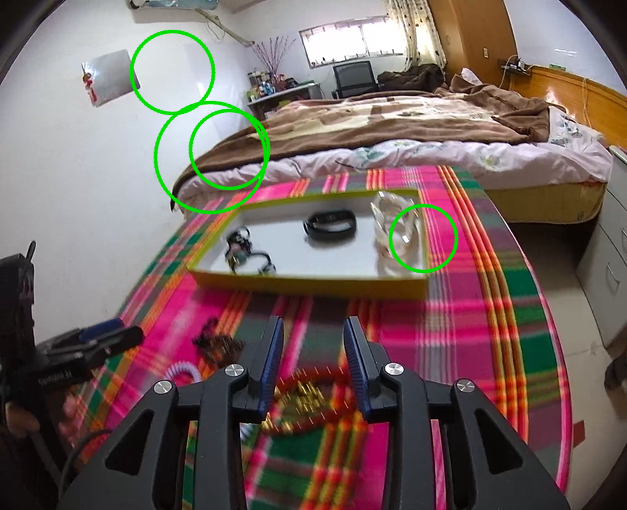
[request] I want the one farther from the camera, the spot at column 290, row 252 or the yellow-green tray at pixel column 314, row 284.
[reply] spot at column 290, row 252
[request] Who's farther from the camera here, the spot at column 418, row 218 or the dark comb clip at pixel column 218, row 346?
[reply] spot at column 418, row 218
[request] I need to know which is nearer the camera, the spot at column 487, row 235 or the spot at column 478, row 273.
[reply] spot at column 478, row 273
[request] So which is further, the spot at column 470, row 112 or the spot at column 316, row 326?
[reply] spot at column 470, row 112
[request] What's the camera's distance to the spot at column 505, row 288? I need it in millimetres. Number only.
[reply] 175
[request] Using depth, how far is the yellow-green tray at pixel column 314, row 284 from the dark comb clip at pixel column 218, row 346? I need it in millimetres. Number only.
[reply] 111
